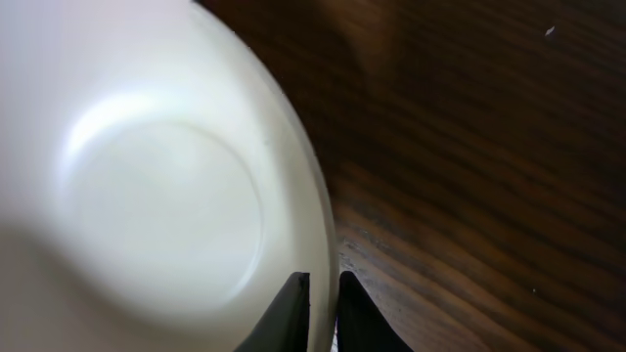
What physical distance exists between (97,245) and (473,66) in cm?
19.0

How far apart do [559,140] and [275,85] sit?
12.7cm

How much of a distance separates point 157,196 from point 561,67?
18.7 centimetres

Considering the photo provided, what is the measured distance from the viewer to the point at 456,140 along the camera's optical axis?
0.465ft

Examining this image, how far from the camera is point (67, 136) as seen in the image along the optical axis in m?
0.144

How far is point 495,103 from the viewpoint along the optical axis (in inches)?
5.48

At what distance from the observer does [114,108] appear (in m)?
0.141

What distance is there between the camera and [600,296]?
139 millimetres

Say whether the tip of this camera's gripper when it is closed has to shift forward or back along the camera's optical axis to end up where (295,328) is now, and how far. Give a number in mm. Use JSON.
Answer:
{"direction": "back", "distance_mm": 26}

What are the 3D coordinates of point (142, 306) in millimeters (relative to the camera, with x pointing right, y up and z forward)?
(-80, -61, 147)

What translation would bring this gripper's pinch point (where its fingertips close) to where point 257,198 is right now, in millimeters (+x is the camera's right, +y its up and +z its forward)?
(-24, 24, 43)

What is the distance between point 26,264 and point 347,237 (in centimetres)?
14.6

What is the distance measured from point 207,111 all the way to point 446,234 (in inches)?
4.69

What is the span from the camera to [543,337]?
5.59 inches

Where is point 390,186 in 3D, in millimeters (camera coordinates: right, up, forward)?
(35, -5, 146)

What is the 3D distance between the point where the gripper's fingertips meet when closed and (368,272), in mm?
61

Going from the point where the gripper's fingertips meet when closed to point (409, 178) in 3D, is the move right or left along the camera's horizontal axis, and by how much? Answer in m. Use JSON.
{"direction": "right", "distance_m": 0.044}

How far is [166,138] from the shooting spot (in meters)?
0.141

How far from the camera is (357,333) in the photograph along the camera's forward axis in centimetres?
6.2

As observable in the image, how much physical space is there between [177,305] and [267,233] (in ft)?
0.182

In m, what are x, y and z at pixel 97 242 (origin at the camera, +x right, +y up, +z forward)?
(-0.102, -0.031, 0.147)

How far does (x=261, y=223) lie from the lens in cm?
13.9
